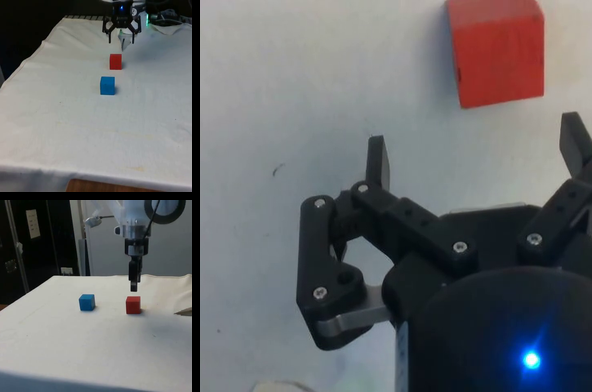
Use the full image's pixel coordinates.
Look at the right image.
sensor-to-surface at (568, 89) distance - 34.3 cm
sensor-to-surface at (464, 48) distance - 27.3 cm
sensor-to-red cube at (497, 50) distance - 27.3 cm
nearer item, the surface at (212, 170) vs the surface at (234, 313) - the surface at (212, 170)
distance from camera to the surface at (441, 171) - 38.5 cm
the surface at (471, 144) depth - 37.0 cm
